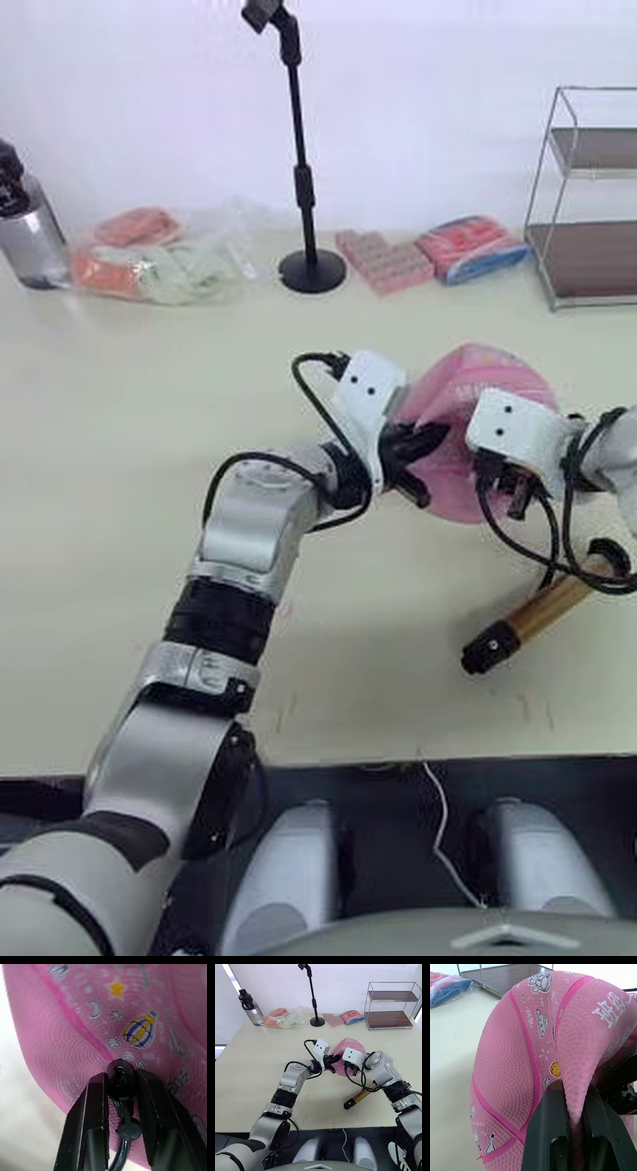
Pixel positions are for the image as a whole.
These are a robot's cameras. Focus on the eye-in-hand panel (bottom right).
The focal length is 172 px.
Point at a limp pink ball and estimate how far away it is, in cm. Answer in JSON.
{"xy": [543, 1041], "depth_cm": 11.1}
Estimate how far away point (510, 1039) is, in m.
0.117
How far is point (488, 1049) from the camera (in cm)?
12.3
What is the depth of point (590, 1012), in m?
0.070
